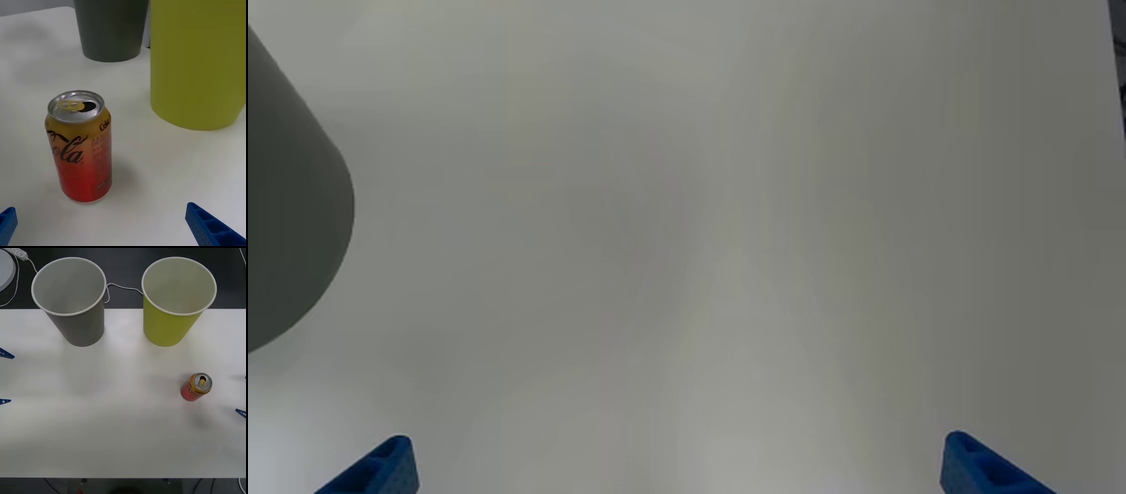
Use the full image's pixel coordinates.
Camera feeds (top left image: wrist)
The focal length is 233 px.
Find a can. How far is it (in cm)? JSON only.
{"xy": [81, 154], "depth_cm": 22.5}
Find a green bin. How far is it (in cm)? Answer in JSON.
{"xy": [198, 42], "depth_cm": 28.9}
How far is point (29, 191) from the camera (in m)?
0.301
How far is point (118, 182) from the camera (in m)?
0.312
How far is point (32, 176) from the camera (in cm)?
32.0
